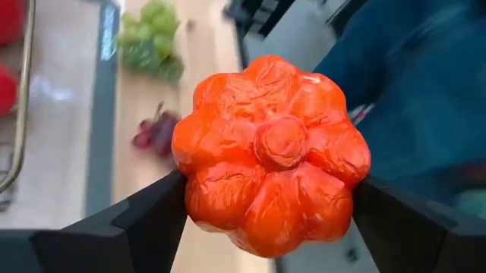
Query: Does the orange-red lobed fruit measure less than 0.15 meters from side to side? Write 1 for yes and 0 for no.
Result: 1
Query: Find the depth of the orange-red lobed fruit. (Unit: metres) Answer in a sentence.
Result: Measured from the camera, the orange-red lobed fruit is 0.081 meters away.
